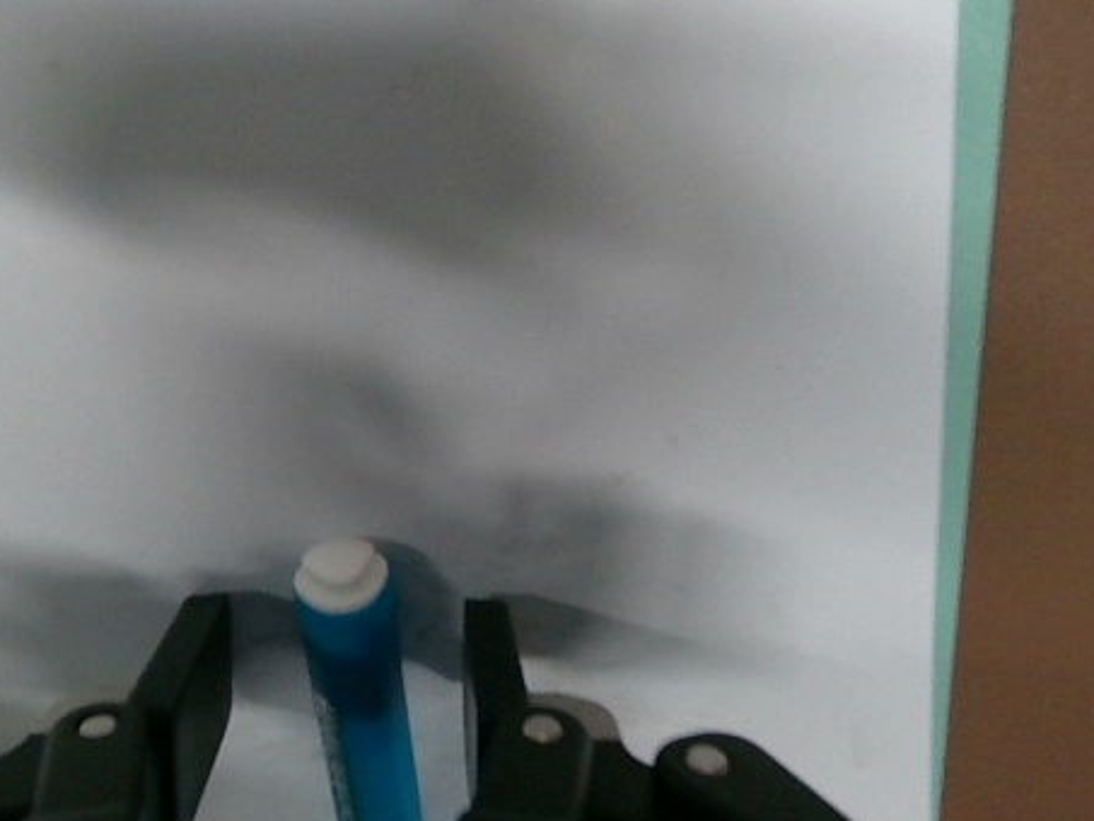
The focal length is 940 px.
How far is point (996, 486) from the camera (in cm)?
15.7
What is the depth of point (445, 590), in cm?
16.1
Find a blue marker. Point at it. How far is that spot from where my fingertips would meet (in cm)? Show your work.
Where the fingertips would meet: at (352, 656), depth ≈ 16.4 cm
Blue marker: at (358, 713), depth ≈ 15.1 cm
Ahead = object depth - fingertip depth = 15.1 - 16.4 = -1.3 cm
Right of the fingertips ≈ 0.2 cm
Down from the fingertips ≈ 0.5 cm
Distance = √(ahead² + right² + down²) = √((-1.3)² + 0.2² + 0.5²) = 1.4 cm
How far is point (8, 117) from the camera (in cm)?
13.4
